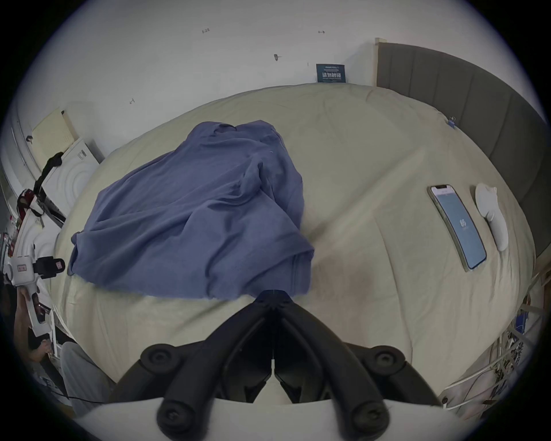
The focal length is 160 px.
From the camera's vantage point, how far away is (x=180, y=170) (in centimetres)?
27.2

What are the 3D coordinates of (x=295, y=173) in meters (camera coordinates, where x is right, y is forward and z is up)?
(0.027, 0.216, 0.065)

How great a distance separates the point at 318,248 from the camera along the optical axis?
0.518 feet

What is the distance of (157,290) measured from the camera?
146 millimetres

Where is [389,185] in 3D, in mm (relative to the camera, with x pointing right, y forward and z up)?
(157, 186, 48)

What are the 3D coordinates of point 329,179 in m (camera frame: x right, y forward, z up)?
(0.072, 0.207, 0.055)

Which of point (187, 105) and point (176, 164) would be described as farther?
point (187, 105)

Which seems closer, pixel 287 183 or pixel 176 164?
pixel 287 183

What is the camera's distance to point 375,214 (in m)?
0.169

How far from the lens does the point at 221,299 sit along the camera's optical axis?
13.8cm

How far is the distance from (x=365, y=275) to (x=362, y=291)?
1.6 centimetres

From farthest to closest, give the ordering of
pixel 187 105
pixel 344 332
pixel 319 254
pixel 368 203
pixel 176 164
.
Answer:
pixel 187 105 → pixel 176 164 → pixel 368 203 → pixel 319 254 → pixel 344 332

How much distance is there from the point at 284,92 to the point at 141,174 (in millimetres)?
605

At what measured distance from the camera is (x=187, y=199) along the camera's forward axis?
212mm

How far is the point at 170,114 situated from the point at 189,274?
3.731 feet

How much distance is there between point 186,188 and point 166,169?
0.124m

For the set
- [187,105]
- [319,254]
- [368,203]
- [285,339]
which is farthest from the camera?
[187,105]

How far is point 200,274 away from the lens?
0.147 metres

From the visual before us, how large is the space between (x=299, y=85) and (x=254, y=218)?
2.788 ft

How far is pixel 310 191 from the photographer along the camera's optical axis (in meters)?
0.201

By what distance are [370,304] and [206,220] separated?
185 millimetres

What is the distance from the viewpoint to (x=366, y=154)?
226 mm
